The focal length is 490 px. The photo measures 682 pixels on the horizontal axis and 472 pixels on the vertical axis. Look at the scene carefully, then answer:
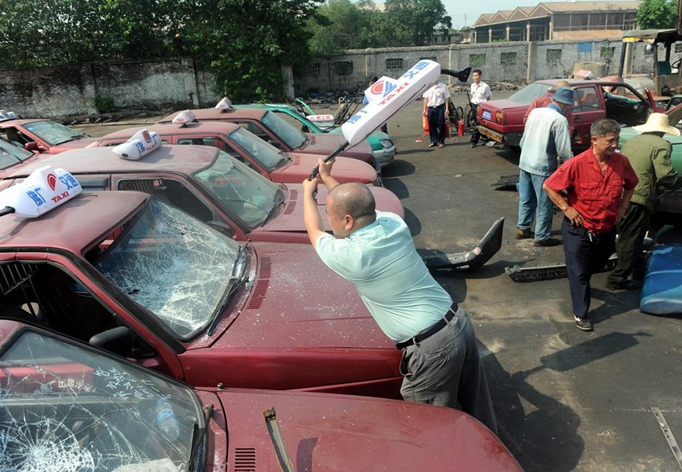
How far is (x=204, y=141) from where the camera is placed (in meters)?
6.07

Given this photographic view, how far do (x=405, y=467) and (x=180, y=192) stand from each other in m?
3.18

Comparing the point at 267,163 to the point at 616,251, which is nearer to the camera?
the point at 616,251

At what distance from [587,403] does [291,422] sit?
2331 mm

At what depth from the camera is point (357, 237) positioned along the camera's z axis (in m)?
2.40

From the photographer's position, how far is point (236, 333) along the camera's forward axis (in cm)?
267

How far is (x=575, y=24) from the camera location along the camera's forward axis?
5400cm

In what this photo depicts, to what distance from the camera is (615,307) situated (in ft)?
14.9

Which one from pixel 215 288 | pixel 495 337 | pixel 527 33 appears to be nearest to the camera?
pixel 215 288

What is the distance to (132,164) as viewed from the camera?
439 centimetres

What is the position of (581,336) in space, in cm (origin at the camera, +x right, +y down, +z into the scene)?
(204, 85, 413)

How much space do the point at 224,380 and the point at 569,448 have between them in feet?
6.96

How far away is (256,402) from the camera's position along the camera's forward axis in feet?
7.16

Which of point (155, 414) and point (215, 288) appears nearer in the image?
point (155, 414)

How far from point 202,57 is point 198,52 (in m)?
0.27

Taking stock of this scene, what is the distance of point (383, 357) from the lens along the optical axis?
2.62 m

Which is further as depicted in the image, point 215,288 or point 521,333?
point 521,333

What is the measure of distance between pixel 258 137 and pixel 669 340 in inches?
212

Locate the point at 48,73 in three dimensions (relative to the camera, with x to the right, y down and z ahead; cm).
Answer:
(-1283, -711, 2141)

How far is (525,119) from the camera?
9.02m

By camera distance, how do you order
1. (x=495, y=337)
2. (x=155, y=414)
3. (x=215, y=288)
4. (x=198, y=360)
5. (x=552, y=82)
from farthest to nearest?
(x=552, y=82) > (x=495, y=337) > (x=215, y=288) > (x=198, y=360) > (x=155, y=414)

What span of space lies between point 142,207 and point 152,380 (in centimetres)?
144

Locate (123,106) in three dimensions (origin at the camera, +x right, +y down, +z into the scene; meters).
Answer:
(-9.90, -5.89, 22.25)
